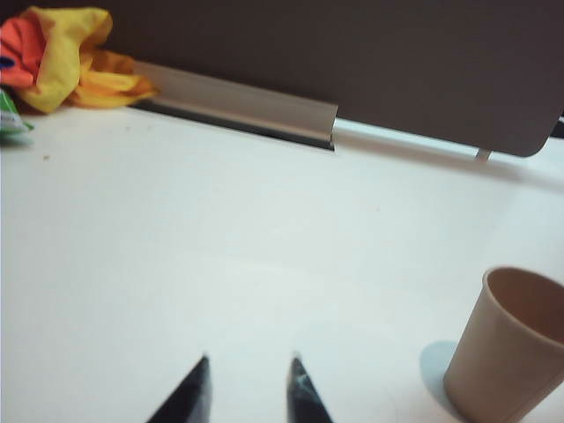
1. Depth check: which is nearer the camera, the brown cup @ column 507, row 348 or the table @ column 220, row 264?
The brown cup is nearer.
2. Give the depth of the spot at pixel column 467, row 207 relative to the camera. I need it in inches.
Estimated at 23.2 in.
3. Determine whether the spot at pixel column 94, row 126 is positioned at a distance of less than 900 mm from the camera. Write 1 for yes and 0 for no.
1
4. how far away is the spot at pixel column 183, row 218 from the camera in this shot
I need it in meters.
About 0.414 m from the camera.
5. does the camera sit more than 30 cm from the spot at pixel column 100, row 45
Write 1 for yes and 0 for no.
1
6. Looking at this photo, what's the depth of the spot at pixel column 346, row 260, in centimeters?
41.1 cm from the camera.
